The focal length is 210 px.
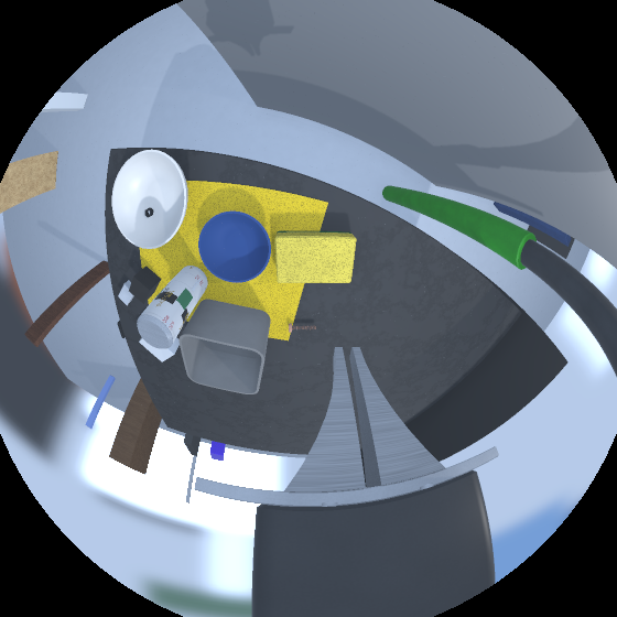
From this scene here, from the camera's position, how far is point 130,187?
0.600 ft

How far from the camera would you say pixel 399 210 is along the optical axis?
39.47 inches

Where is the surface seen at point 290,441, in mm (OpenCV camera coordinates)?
(-77, 563, 752)

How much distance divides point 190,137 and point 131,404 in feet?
7.658

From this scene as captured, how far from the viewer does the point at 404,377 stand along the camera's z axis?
1.617 feet

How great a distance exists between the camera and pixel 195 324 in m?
0.271

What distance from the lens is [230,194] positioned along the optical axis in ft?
0.754

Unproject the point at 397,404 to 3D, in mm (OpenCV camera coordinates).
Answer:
(295, 320, 593)

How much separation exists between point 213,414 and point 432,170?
135.6 cm

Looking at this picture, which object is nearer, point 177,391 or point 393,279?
point 393,279

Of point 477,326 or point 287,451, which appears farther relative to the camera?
point 287,451

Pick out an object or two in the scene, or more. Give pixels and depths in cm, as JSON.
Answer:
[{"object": "can", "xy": [172, 307], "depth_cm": 20.8}, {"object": "bin", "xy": [224, 358], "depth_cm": 38.5}, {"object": "sponge", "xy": [314, 257], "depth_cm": 26.0}, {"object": "bowl", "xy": [235, 247], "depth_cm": 27.1}, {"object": "block", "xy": [144, 284], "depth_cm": 25.8}]

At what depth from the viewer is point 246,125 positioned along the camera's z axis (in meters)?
0.704

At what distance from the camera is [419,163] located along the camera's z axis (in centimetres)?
70.5

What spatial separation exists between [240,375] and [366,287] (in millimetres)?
279

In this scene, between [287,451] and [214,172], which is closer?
[214,172]

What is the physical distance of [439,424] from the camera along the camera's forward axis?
576 millimetres

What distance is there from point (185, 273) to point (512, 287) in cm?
244.5
